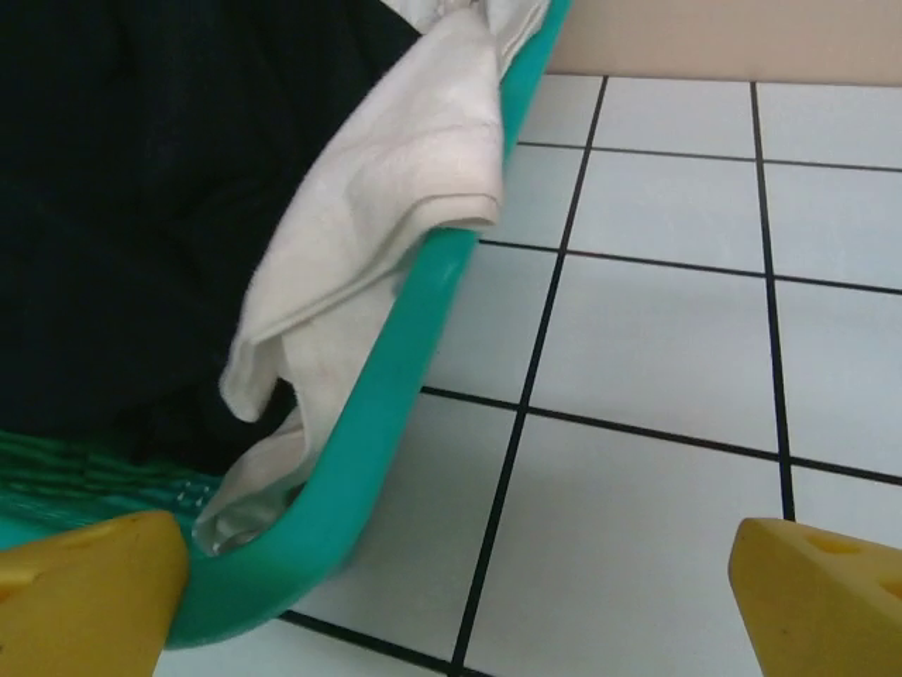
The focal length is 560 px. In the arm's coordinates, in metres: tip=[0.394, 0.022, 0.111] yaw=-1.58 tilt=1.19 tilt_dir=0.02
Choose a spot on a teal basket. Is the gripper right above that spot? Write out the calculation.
Teal basket: pixel (382, 437)
Where the gripper would land: (480, 675)
Offset right in the image ≈ -0.014 m
Offset up in the image ≈ 0.022 m
Image right, in the arm's axes = (cos(yaw), sin(yaw)) = (cos(-1.58), sin(-1.58)) = (-0.009, -1.000)
Image up, in the arm's axes = (-sin(yaw), cos(yaw)) = (1.000, -0.009)
Move = offset right × image right + offset up × image up = -0.014 × (-0.009, -1.000) + 0.022 × (1.000, -0.009) = (0.022, 0.014) m
Target = tip + move = (0.394, 0.022) + (0.022, 0.014) = (0.416, 0.036) m
Length of the move = √(0.022² + 0.014²) = 0.026 m
Lined up (within 0.02 m)? 0.026 ≥ 0.02, so no
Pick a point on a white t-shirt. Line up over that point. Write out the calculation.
White t-shirt: pixel (382, 253)
Where the gripper would land: (480, 675)
Offset right in the image ≈ -0.019 m
Offset up in the image ≈ 0.076 m
Image right, in the arm's axes = (cos(yaw), sin(yaw)) = (cos(-1.58), sin(-1.58)) = (-0.009, -1.000)
Image up, in the arm's axes = (-sin(yaw), cos(yaw)) = (1.000, -0.009)
Move = offset right × image right + offset up × image up = -0.019 × (-0.009, -1.000) + 0.076 × (1.000, -0.009) = (0.076, 0.018) m
Target = tip + move = (0.394, 0.022) + (0.076, 0.018) = (0.470, 0.040) m
Length of the move = √(0.076² + 0.018²) = 0.078 m
Lined up to begin with (within 0.02 m)? 0.078 ≥ 0.02, so no
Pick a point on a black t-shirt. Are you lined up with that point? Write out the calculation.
Black t-shirt: pixel (141, 182)
Where the gripper would land: (480, 675)
Offset right in the image ≈ -0.108 m
Offset up in the image ≈ 0.130 m
Image right, in the arm's axes = (cos(yaw), sin(yaw)) = (cos(-1.58), sin(-1.58)) = (-0.009, -1.000)
Image up, in the arm's axes = (-sin(yaw), cos(yaw)) = (1.000, -0.009)
Move = offset right × image right + offset up × image up = -0.108 × (-0.009, -1.000) + 0.130 × (1.000, -0.009) = (0.131, 0.107) m
Target = tip + move = (0.394, 0.022) + (0.131, 0.107) = (0.525, 0.129) m
Length of the move = √(0.131² + 0.107²) = 0.169 m
Lined up (within 0.02 m)? 0.169 ≥ 0.02, so no
